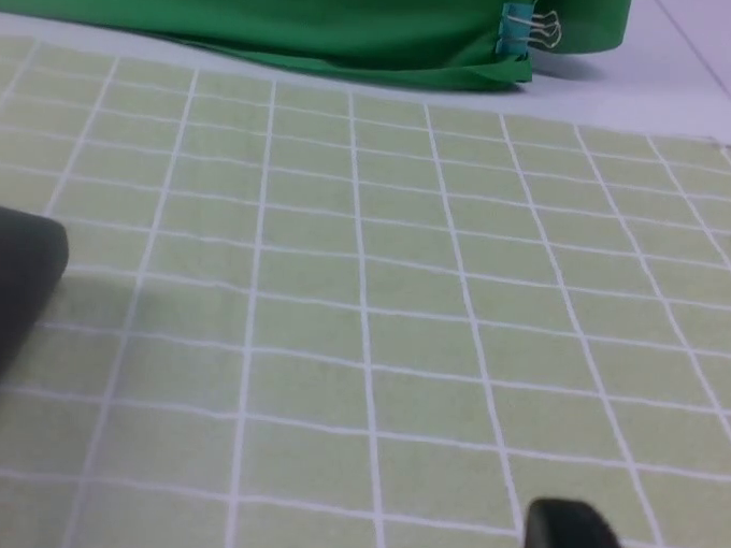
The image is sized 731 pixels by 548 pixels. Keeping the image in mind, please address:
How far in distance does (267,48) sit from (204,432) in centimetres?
36.5

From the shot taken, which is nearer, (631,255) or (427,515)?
(427,515)

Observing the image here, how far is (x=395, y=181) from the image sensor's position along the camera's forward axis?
0.524 meters

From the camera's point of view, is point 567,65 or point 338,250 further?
point 567,65

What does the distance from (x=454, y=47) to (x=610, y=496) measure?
1.239ft

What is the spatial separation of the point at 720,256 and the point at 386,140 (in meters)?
0.191

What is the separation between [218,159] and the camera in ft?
1.670

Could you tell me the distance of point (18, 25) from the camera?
610mm

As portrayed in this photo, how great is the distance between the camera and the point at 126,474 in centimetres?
31.3

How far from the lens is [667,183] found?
1.915ft

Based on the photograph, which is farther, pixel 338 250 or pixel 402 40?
pixel 402 40

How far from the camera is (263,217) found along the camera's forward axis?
0.468m

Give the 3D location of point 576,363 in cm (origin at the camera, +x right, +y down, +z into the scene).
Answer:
(8.9, 3.8, 41.3)

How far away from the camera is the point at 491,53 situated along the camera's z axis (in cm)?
65.0

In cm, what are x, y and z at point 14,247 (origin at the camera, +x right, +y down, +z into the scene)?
(-12.8, -1.0, 35.1)

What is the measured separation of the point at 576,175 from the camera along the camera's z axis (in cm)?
57.0

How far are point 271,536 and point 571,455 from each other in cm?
12.2

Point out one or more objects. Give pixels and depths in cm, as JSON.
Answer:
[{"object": "clip", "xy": [517, 27], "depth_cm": 64.4}]
